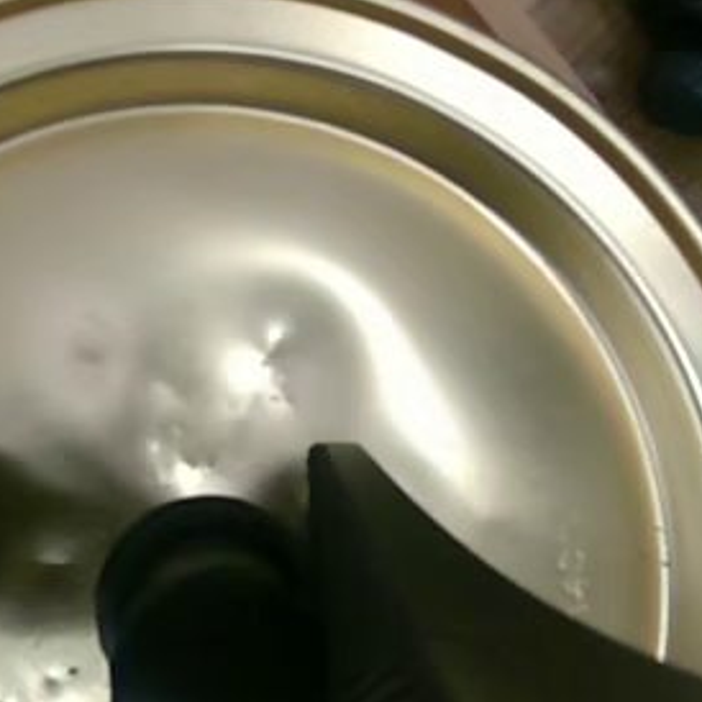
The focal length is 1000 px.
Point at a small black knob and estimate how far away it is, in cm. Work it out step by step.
Location: (208, 644)
Edges: (108, 662), (319, 624)
Apparent size = √((319 - 108)² + (662 - 624)²) = 214 px
True size ≈ 2.3 cm
Distance from the camera = focal length · true size / apparent size = 1000 · 2.3 / 214 = 10.7 cm
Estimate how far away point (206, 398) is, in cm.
13.0
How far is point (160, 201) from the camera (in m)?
0.134
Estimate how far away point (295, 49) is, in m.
0.134
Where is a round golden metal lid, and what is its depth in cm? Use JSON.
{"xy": [180, 260], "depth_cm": 13.2}
